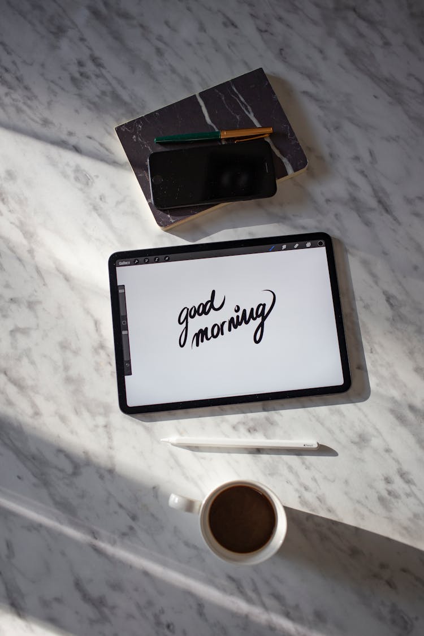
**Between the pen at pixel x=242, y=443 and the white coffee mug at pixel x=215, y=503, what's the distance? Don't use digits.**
Seventy-one millimetres

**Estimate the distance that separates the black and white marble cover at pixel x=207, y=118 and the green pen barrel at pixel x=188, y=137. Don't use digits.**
Thirty-four millimetres

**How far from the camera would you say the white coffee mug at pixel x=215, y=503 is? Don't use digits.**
Six hundred eighty-nine millimetres

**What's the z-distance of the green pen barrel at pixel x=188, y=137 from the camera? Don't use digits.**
Seven hundred forty-four millimetres

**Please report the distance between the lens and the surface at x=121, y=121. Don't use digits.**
Seven hundred sixty-four millimetres

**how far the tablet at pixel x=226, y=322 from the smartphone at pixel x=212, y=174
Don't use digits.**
One hundred sixty-one millimetres

